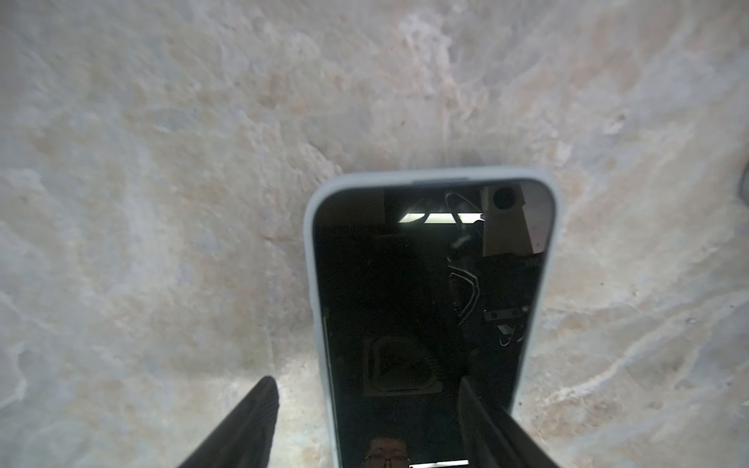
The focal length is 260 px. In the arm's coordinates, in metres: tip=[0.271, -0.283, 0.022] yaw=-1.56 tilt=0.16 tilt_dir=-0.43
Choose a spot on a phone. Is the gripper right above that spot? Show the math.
Phone: at (427, 247)
Where the gripper would land: (363, 379)
Error right in the picture: about 0.021 m
Error up in the picture: about 0.050 m
Picture right, in the arm's axes = (cos(yaw), sin(yaw)) = (cos(-1.56), sin(-1.56)) = (0.011, -1.000)
Picture up, in the arm's axes = (-sin(yaw), cos(yaw)) = (1.000, 0.011)
Move = error right * picture right + error up * picture up = 0.021 * (0.011, -1.000) + 0.050 * (1.000, 0.011) = (0.050, -0.020) m
Target = tip + move = (0.271, -0.283) + (0.050, -0.020) = (0.321, -0.303) m
Length of the move = sqrt(0.050^2 + (-0.020)^2) = 0.054 m
Lined up (within 0.02 m)? 0.054 >= 0.02, so no
